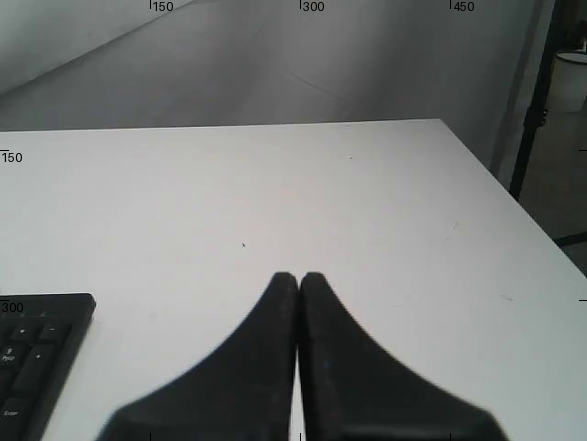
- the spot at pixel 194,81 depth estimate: 0.863 meters
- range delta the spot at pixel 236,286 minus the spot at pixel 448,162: -0.200 meters
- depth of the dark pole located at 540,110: 0.903 meters
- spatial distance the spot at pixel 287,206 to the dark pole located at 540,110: 0.667 meters
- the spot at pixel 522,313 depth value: 0.366 meters
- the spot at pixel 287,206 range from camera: 0.498 meters
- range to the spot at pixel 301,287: 0.108 meters
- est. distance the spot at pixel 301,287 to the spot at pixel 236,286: 0.293 meters
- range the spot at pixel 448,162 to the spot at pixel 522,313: 0.267 meters
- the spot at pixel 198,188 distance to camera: 0.530 meters
